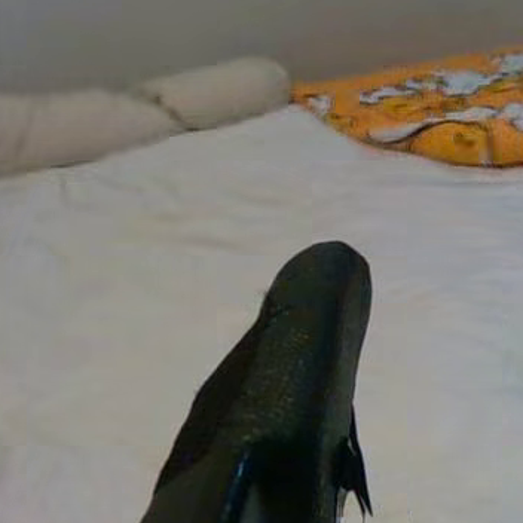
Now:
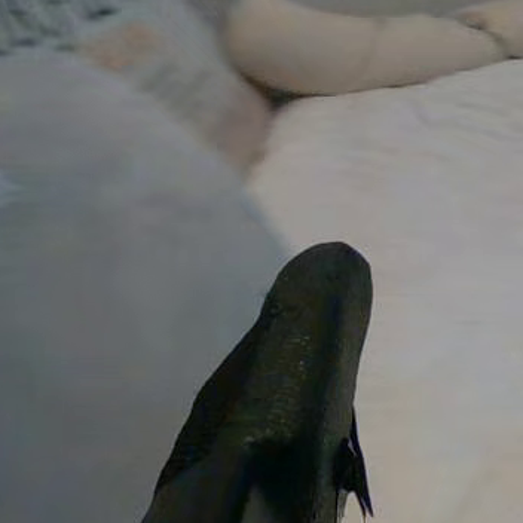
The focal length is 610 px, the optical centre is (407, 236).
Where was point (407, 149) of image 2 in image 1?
[21, 235]
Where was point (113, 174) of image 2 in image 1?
out of view
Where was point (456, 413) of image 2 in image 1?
out of view
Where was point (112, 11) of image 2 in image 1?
out of view
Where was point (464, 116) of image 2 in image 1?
[99, 196]
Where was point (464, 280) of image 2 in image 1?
out of view
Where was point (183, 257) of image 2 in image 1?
out of view
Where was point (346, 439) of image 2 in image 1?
on the gripper
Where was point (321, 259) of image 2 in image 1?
on the gripper
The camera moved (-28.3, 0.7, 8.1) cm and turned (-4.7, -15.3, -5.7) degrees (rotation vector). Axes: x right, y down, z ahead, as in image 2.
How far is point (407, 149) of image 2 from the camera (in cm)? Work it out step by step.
Match in image 1: (21, 235)
Lens distortion: small
Without the rotation = (21, 235) rotated by (4.7, 15.3, 5.7) degrees = (223, 161)
Disparity in x = 223 - 407 = -184 px
Pixels from centre = 223 - 407 = -184 px
Depth = (focal length * move right - pixels from centre * move ahead) / disparity = (610 * (-28.3) - (-184) * 8.1) / (-184) = (-17263 - (-1490.4)) / (-184) = -15772.6 / (-184) = 85.7 cm
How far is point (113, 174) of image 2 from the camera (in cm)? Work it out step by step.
Match in image 1: out of view, so can't triangulate
Estimated depth ≈ 32.9 cm
